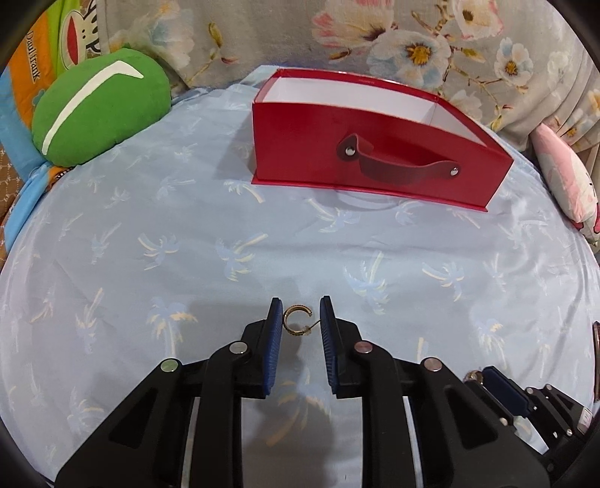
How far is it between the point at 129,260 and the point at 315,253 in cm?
16.7

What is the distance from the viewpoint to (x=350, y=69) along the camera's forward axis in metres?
0.432

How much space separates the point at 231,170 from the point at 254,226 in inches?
3.80

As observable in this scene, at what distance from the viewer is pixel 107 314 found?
0.133 m

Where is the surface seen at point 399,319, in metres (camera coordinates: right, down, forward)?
(0.073, 0.056, 0.153)

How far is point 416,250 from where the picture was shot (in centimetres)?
19.4

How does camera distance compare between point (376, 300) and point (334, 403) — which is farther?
point (376, 300)

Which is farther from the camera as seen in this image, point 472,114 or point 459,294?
point 472,114

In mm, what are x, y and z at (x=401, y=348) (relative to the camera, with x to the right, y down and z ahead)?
(70, 73, 138)

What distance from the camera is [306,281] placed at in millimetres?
169

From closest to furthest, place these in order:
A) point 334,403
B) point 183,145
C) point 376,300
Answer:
point 334,403, point 376,300, point 183,145

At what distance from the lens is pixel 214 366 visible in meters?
0.061

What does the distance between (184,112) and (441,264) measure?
482mm

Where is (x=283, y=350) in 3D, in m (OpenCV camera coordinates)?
(-0.010, 0.068, 0.136)

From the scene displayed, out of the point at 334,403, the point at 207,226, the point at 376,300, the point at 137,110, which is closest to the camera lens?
the point at 334,403

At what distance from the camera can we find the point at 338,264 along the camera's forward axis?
0.590ft

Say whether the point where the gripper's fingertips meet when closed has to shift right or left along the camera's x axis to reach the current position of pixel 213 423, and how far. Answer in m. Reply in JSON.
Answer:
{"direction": "left", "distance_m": 0.021}

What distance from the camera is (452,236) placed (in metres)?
0.211

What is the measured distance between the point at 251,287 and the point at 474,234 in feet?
0.822

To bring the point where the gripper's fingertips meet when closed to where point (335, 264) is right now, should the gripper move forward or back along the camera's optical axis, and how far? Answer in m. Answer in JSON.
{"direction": "forward", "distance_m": 0.049}

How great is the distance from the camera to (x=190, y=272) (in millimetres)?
167

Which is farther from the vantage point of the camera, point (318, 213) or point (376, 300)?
point (318, 213)

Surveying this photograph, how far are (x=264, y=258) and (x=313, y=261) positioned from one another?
1.53 inches

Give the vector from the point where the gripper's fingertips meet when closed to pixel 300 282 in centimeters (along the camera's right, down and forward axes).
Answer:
(0.0, -0.6, 3.7)

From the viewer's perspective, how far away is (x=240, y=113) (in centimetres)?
36.9

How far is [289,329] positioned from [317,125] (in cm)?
17.2

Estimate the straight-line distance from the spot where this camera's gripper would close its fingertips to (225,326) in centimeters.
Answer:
5.5
